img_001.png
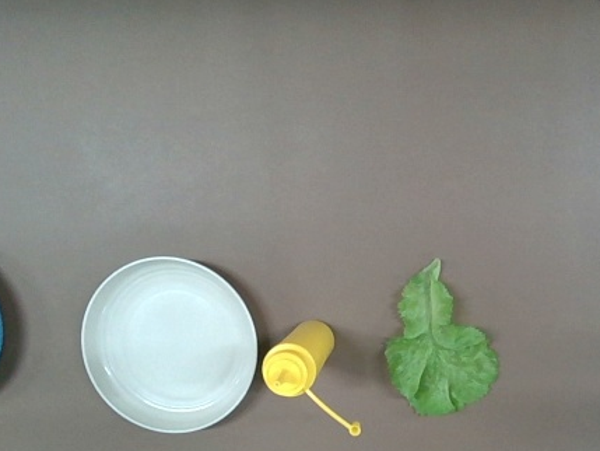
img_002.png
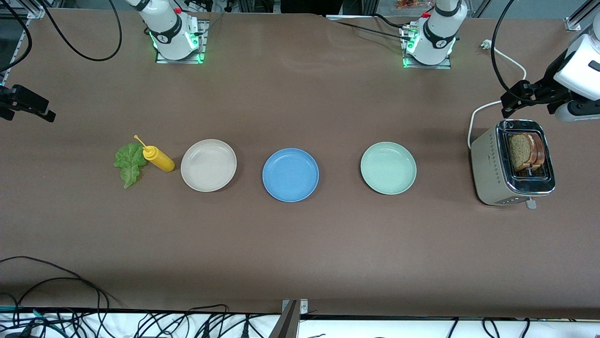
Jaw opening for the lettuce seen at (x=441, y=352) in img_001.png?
94 millimeters
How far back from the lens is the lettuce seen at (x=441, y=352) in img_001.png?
587 millimeters
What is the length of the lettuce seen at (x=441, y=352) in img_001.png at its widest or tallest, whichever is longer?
142 millimeters
